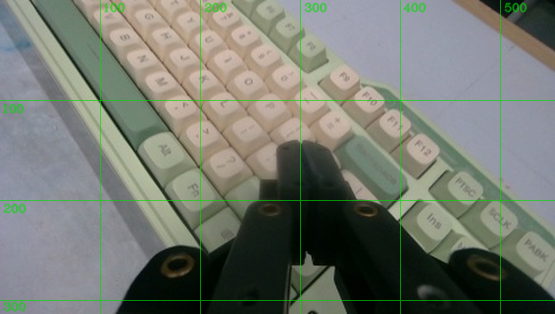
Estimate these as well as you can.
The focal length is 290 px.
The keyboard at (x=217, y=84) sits 14.9 cm from the camera.
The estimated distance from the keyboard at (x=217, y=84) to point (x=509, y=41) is 32.9 cm.
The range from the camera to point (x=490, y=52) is 28.0 cm.
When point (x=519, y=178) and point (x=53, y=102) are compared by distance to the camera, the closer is point (x=53, y=102).
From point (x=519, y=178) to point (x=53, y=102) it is 30.7 cm.
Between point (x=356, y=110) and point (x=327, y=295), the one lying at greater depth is point (x=356, y=110).
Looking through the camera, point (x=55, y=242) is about 12.5 cm away.
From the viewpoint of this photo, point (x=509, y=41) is 30.0 cm away.
